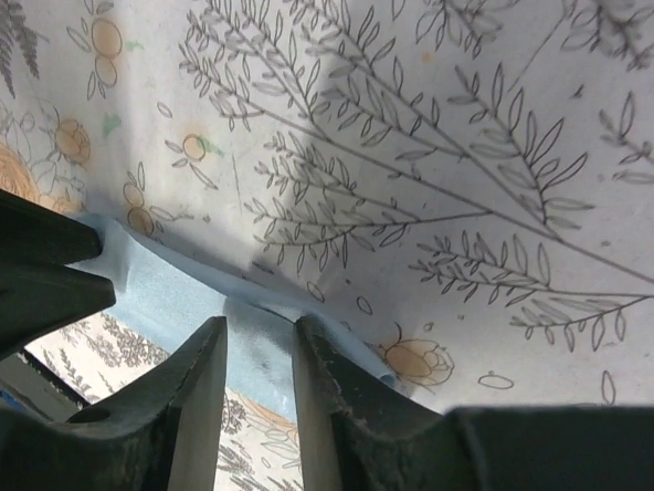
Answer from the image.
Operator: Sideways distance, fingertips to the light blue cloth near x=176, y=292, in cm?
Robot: left: 2.9 centimetres
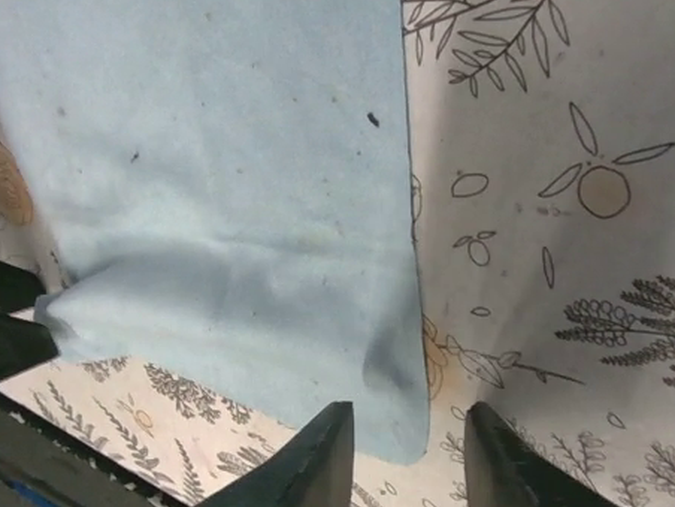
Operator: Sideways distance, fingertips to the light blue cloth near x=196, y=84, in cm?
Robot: left: 4.8 centimetres
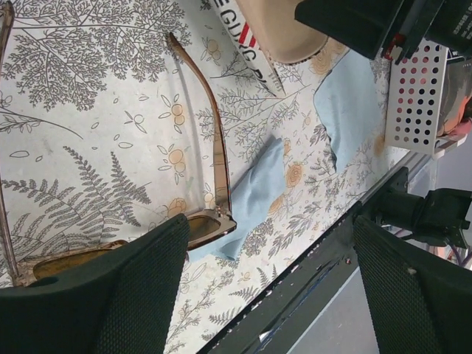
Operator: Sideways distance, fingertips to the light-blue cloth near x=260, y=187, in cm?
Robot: left: 1.4 centimetres
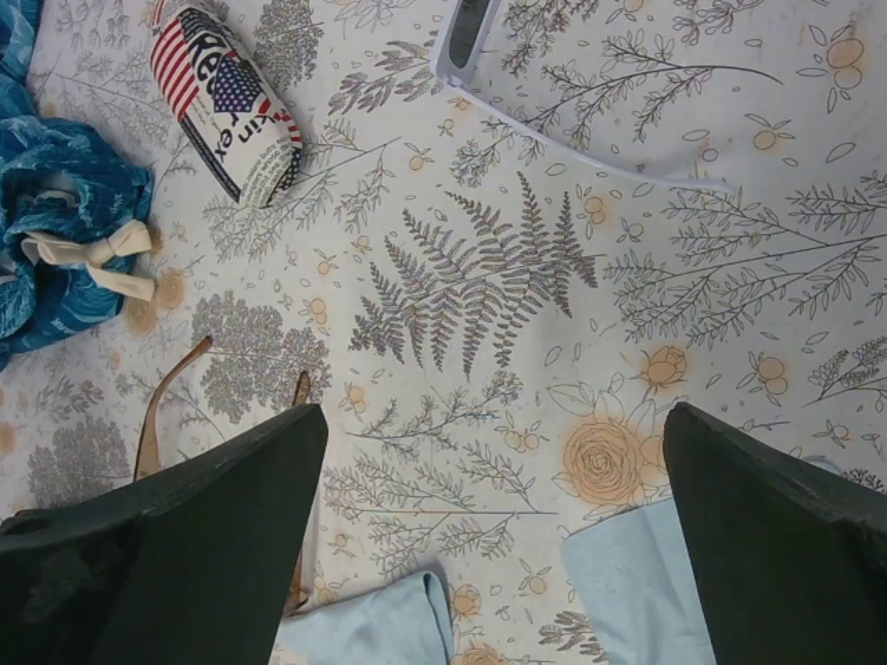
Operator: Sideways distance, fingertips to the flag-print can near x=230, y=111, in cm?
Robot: left: 15.1 centimetres
